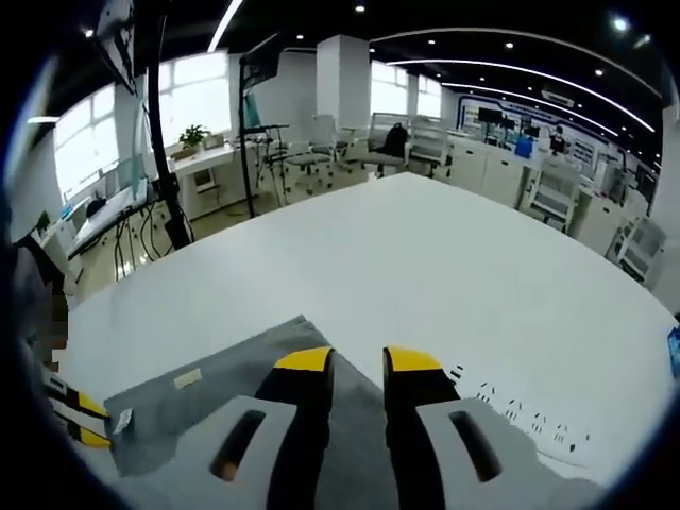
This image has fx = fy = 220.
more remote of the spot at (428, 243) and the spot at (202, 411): The spot at (428, 243)
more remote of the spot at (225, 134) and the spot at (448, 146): The spot at (225, 134)
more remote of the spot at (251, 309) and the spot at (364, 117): The spot at (364, 117)
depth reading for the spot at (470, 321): 24.9cm
